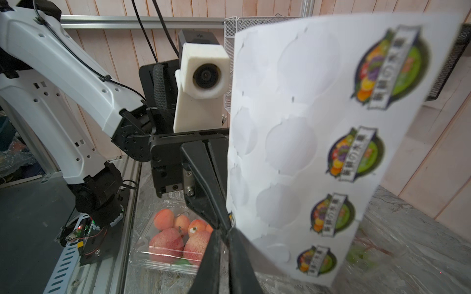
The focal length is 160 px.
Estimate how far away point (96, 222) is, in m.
0.387
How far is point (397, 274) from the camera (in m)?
0.311
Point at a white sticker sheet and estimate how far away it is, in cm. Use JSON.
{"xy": [305, 127], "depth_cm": 5.8}
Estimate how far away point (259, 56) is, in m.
0.060
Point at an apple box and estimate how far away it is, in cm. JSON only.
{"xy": [173, 239], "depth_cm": 32.0}
